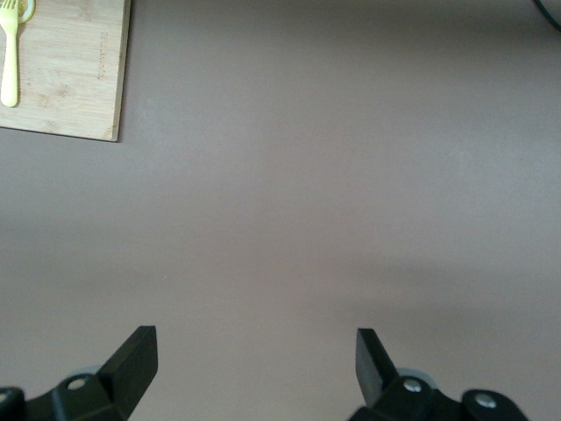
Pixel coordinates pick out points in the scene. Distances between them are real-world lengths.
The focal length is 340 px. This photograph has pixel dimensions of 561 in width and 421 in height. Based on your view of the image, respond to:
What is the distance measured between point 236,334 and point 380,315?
234 millimetres

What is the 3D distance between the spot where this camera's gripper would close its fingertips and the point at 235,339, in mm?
417

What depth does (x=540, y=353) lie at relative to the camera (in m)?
0.53

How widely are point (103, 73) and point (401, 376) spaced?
57.2 centimetres

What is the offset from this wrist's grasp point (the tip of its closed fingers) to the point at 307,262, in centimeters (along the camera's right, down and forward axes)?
(4.9, 2.0, 37.1)

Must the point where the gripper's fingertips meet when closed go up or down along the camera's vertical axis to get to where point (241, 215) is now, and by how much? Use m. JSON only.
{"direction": "up", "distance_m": 0.054}

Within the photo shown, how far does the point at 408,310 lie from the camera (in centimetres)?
53.5

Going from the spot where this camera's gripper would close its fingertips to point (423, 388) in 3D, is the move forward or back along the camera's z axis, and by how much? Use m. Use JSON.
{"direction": "back", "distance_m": 0.062}

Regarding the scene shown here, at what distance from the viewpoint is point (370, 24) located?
1.656 ft

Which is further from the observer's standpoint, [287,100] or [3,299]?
[3,299]

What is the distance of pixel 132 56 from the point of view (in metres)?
0.52

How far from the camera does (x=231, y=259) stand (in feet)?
1.77

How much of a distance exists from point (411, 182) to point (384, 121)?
0.10 meters

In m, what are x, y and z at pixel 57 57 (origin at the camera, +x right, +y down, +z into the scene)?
(-0.344, -0.236, 0.513)

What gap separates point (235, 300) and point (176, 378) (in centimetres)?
16.7

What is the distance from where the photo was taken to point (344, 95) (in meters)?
0.51

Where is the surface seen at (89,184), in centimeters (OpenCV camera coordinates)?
(-30.7, -4.3, 53.7)

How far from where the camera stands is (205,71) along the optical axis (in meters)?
0.52

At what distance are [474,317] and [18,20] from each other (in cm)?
83.5

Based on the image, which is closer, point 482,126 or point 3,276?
point 482,126

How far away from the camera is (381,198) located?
0.52 meters

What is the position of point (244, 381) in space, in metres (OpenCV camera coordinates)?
(-0.062, 0.277, 0.553)

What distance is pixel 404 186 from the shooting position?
521 millimetres

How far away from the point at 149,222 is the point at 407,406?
509mm

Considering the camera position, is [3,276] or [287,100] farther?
[3,276]
